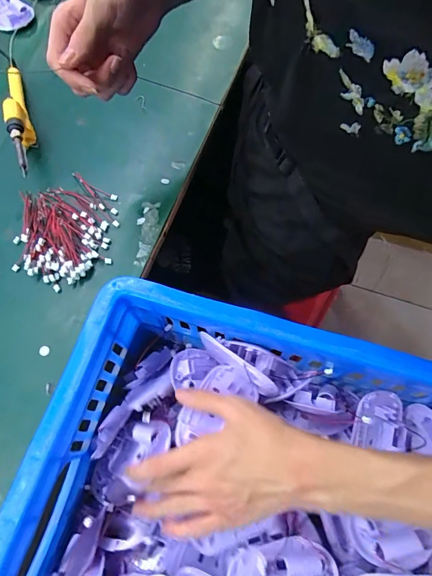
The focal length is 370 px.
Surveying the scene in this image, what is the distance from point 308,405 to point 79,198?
35.4cm

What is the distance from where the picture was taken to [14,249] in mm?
429

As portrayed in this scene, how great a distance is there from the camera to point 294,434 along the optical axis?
0.300 m

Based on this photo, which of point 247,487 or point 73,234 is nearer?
point 247,487

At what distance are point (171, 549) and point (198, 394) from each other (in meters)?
0.168

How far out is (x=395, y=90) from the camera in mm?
233

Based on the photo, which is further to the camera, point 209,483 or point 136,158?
point 136,158

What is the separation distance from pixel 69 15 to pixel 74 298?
265 millimetres

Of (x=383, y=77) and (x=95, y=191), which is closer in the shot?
(x=383, y=77)

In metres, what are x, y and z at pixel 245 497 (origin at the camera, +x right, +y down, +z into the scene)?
(0.023, 0.168, 0.300)

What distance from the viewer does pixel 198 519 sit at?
12.70 inches

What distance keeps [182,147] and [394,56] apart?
31.1 cm

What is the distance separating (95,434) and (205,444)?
130mm

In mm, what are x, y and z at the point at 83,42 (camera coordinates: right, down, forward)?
(-109, -201, 300)

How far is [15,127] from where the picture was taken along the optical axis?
0.426 m

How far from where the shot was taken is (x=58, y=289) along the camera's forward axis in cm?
41.3

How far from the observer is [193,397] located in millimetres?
353

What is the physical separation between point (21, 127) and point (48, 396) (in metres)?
0.314

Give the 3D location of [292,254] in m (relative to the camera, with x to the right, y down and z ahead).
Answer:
(0.101, -0.045, 0.507)

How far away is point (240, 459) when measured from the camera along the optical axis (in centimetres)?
30.3

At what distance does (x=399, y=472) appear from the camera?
26.4cm

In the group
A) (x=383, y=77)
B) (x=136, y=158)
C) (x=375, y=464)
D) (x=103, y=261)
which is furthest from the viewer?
(x=136, y=158)

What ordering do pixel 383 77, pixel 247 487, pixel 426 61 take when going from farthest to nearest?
pixel 247 487 → pixel 383 77 → pixel 426 61
